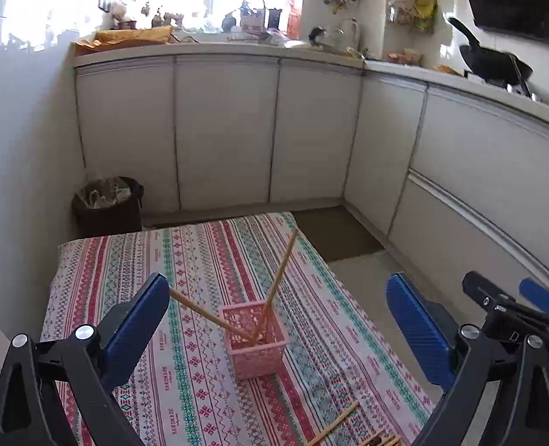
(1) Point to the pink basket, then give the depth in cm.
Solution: [257, 350], 29.8 cm
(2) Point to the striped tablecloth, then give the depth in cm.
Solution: [201, 257], 55.7 cm
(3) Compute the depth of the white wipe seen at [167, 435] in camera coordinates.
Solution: I don't see any white wipe in this image.
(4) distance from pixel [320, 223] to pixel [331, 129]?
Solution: about 44.7 cm
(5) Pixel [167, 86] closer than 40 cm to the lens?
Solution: no
